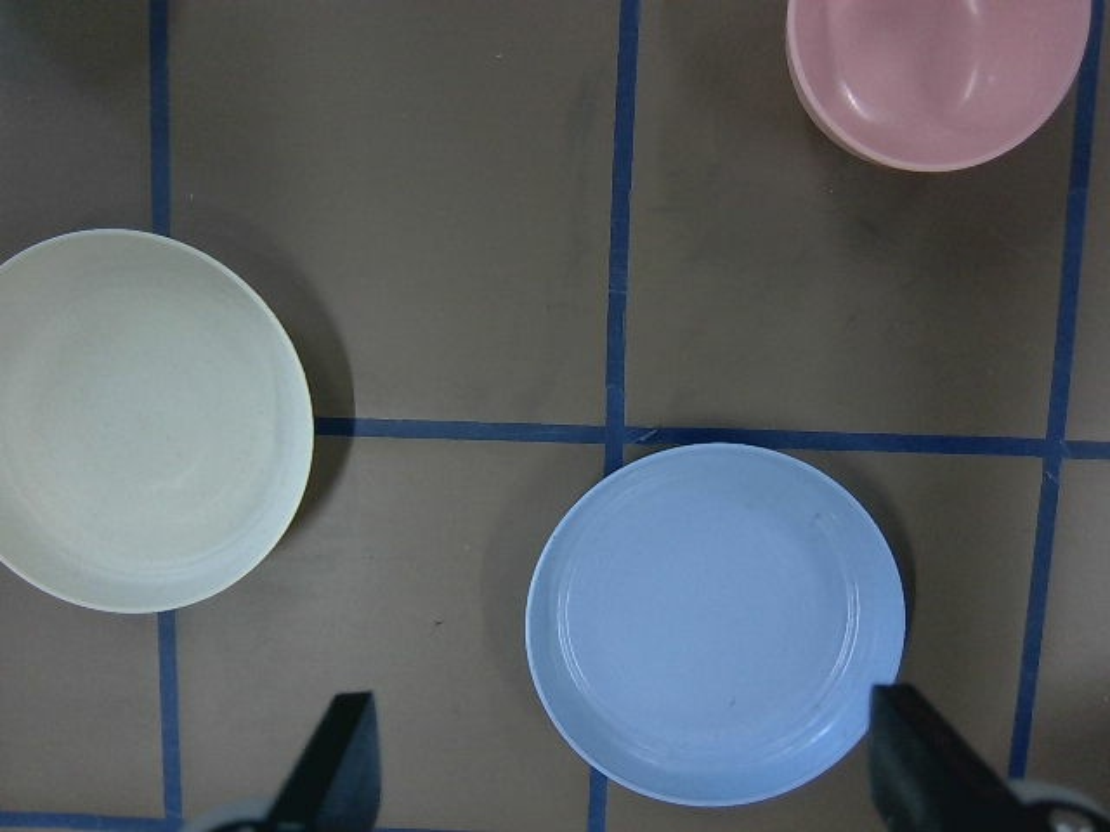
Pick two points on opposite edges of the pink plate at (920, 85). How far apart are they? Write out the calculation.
Real size: about 12.3 cm
Edges: (795, 85), (1069, 85)
Apparent size = 1069 - 795 = 274 px
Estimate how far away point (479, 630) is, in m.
0.456
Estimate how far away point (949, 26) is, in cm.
40.4
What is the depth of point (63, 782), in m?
0.471
